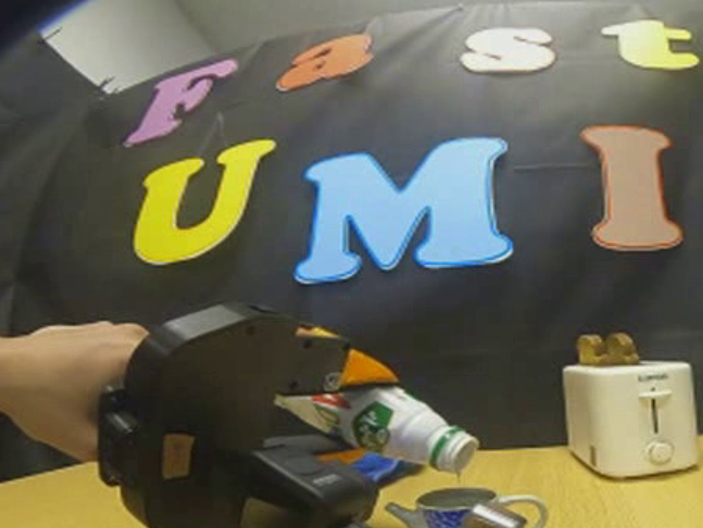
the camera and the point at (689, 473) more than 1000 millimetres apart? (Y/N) N
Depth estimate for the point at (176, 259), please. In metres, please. Approx. 1.017 metres
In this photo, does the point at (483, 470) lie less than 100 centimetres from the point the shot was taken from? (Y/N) Y
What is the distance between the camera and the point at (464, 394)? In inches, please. Approx. 30.1 inches
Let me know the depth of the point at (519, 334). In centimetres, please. Approx. 74.9 centimetres
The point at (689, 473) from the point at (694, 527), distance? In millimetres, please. Approx. 185 millimetres
